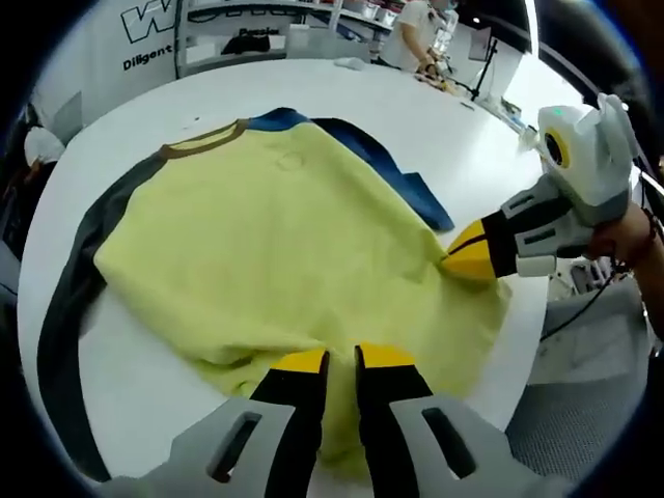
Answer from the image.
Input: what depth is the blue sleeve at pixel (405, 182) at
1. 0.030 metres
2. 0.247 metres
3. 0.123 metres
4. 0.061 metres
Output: 2
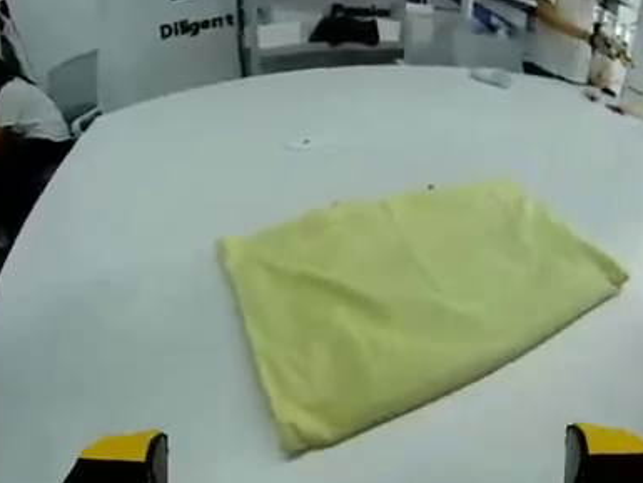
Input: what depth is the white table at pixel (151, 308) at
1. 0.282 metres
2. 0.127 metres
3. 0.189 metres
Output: 1
